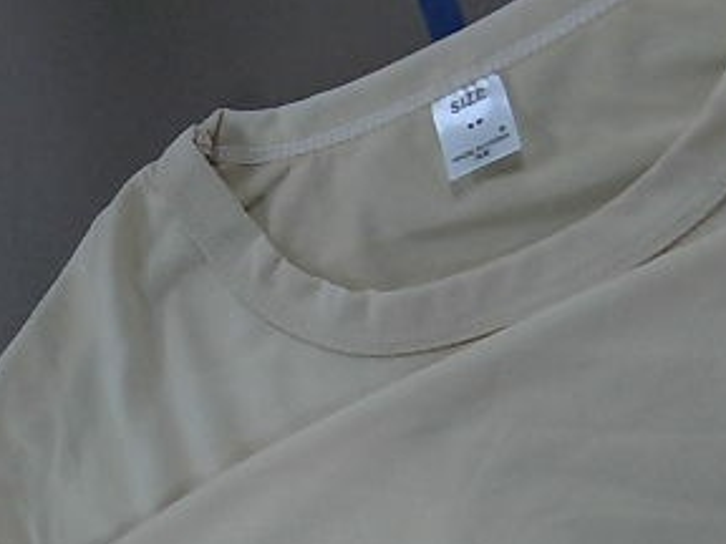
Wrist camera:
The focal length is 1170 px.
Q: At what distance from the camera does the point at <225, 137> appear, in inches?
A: That's 13.9 in.
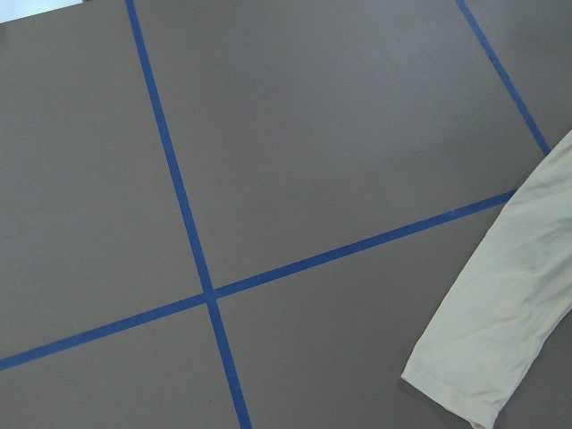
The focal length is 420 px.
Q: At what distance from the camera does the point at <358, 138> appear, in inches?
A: That's 18.4 in.
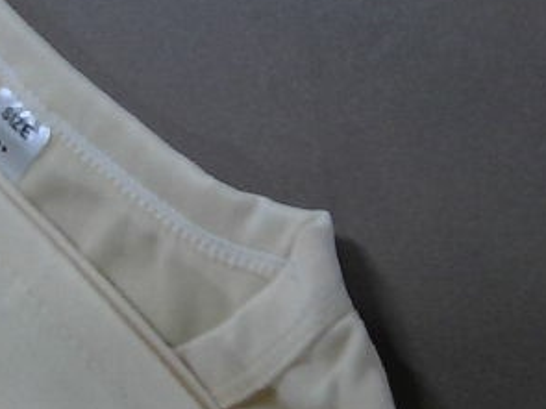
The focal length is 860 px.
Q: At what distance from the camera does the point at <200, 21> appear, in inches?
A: That's 8.0 in.
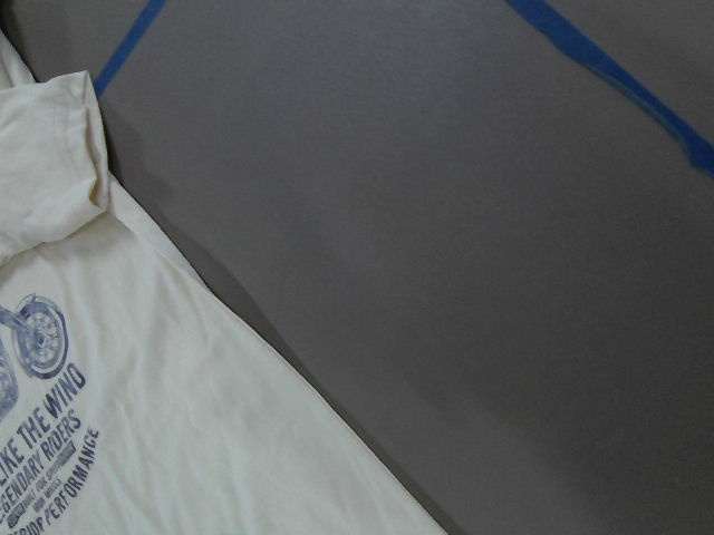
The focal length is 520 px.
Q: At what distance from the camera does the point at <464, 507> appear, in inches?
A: That's 8.9 in.
